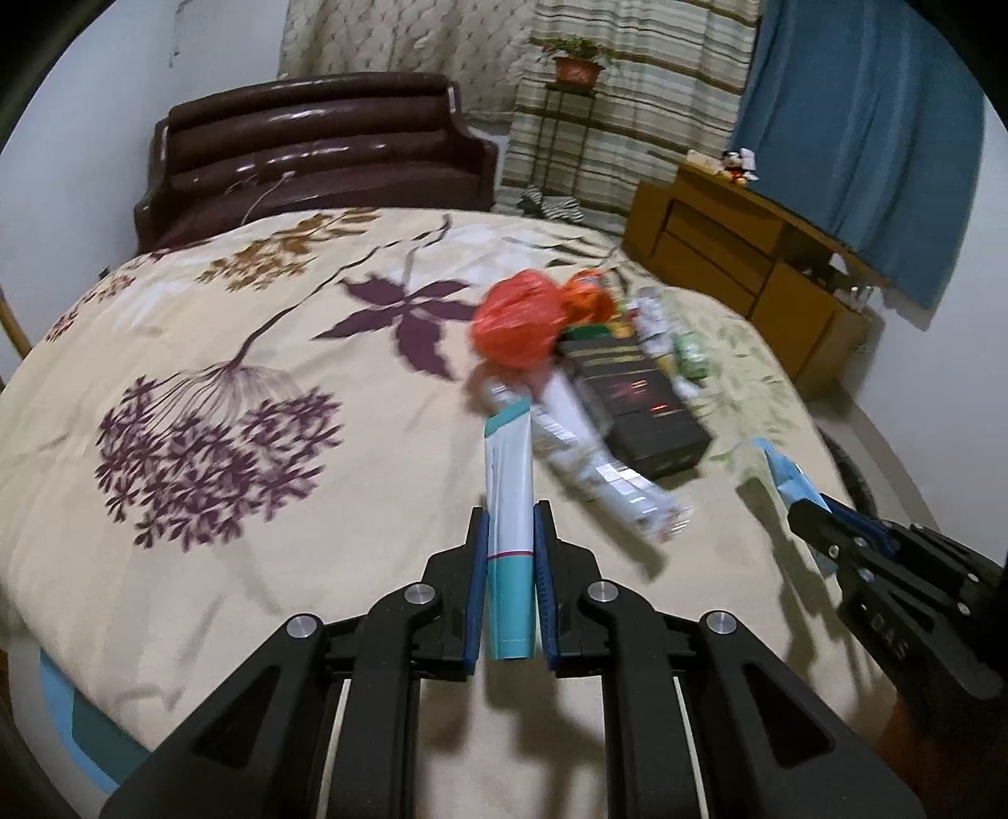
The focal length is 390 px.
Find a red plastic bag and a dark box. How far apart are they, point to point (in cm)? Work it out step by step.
Red plastic bag: pixel (520, 319), depth ≈ 18.6 cm
Dark box: pixel (631, 402), depth ≈ 18.9 cm
Difference across the image ≈ 6.9 cm
Depth difference = 18.9 − 18.6 = 0.3 cm
Total distance = √(difference across the image² + depth difference²) = √(6.9² + 0.3²) = 6.9 cm
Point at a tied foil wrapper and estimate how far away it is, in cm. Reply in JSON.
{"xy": [649, 510], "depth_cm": 14.7}
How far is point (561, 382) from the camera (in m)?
0.21
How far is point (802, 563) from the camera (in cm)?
15.7
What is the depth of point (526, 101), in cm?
186.3
